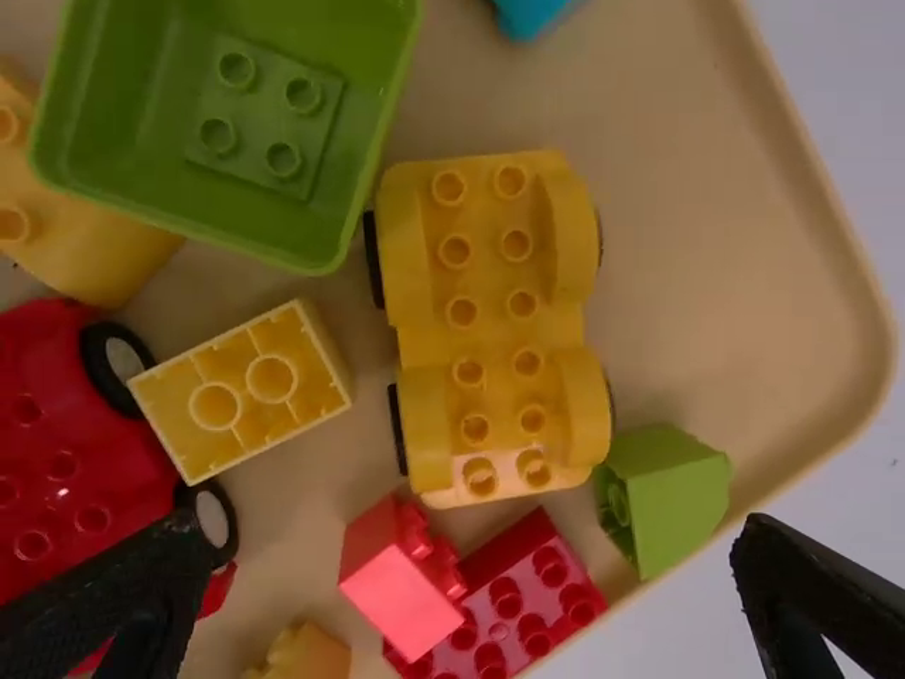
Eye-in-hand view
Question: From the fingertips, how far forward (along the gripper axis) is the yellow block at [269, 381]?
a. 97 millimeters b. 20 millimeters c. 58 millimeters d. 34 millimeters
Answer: c

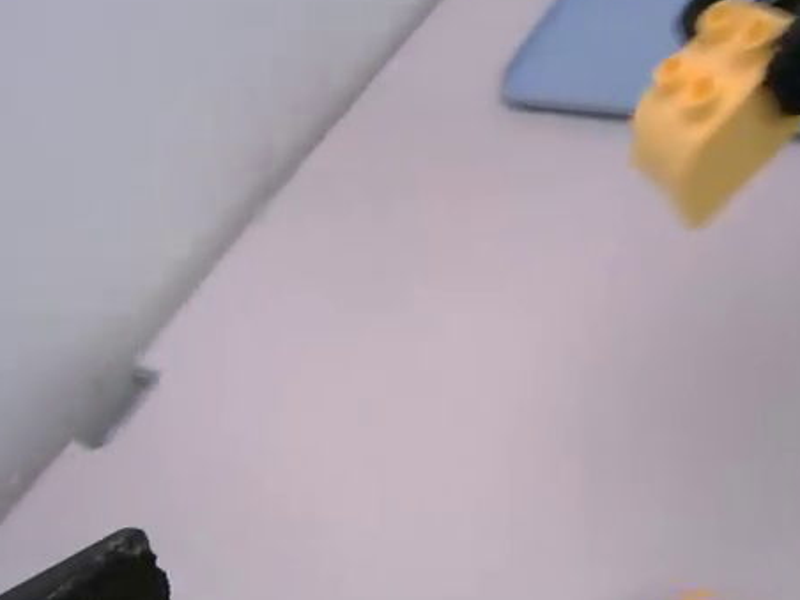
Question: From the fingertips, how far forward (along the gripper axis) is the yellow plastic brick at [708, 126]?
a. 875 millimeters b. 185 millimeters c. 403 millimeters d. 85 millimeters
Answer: d

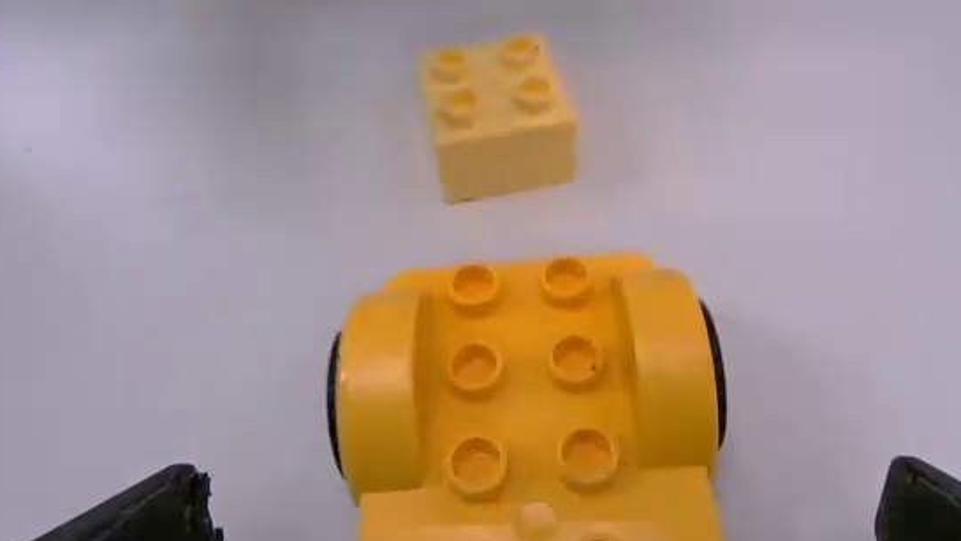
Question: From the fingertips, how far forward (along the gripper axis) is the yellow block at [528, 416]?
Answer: 16 millimeters

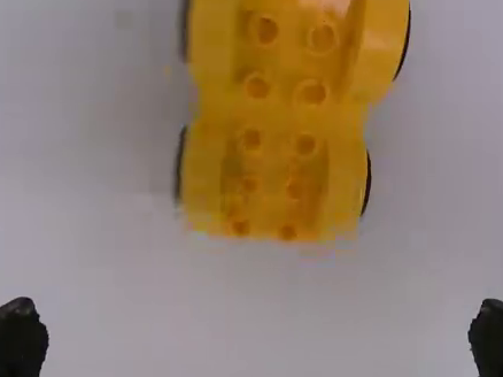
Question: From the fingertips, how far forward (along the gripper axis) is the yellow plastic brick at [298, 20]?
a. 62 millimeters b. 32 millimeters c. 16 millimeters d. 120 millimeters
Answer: a

